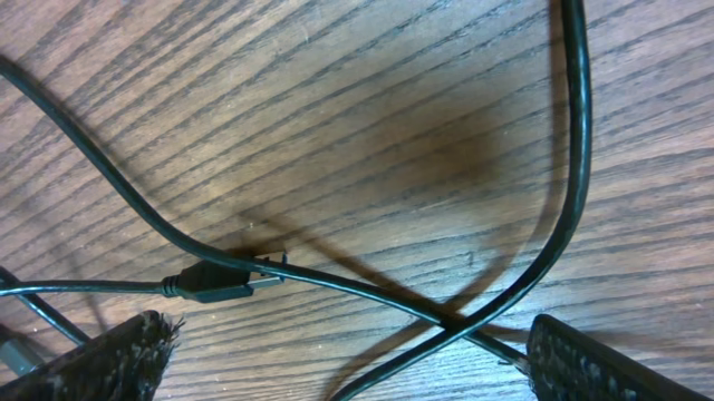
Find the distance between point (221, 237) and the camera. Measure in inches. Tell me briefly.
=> Approximately 5.5 inches.
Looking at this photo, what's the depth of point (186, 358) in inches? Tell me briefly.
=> Estimated at 6.4 inches.
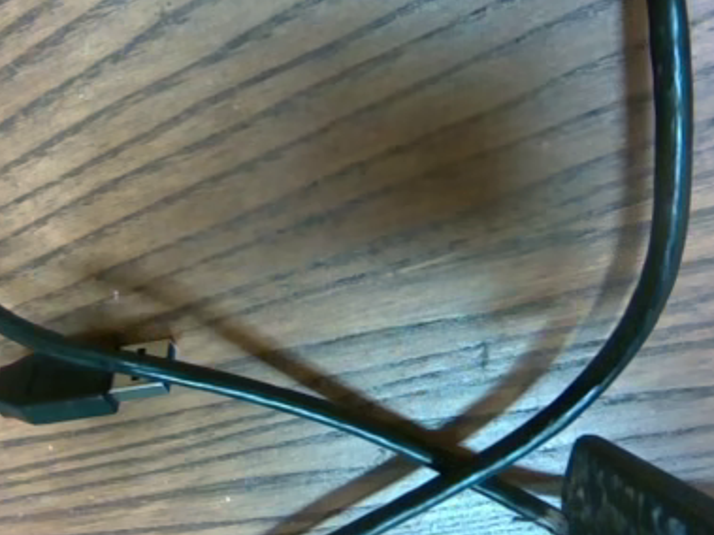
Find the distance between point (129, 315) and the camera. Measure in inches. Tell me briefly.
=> Approximately 5.2 inches.
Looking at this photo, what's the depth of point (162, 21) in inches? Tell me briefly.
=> Estimated at 4.5 inches.
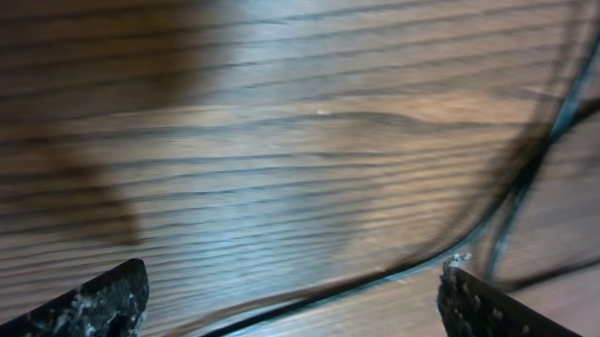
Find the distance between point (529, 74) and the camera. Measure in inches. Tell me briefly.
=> Approximately 5.0 inches.
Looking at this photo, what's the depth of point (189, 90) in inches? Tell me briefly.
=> Estimated at 3.5 inches.
